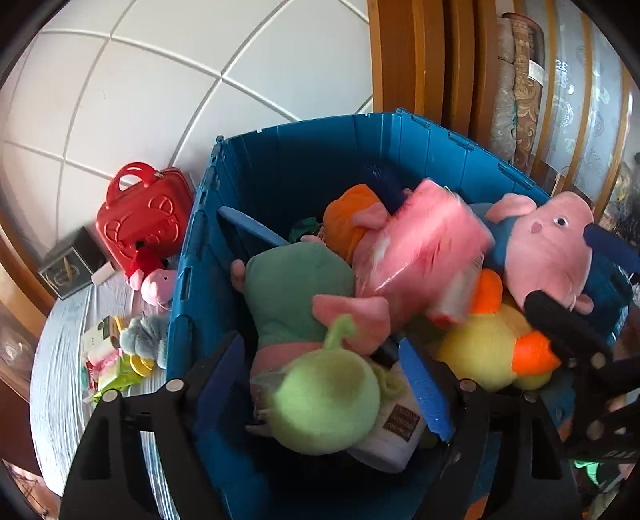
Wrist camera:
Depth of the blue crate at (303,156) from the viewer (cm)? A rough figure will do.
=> 47 centimeters
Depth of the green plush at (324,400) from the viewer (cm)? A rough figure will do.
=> 10 centimeters
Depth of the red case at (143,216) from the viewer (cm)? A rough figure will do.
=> 50 centimeters
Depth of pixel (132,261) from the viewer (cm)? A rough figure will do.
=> 55 centimeters
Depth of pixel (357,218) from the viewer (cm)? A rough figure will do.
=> 32 centimeters
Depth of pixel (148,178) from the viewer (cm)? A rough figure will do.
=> 47 centimeters
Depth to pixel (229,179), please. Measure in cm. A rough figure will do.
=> 34 centimeters
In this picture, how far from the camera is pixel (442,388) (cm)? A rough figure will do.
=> 7 centimeters
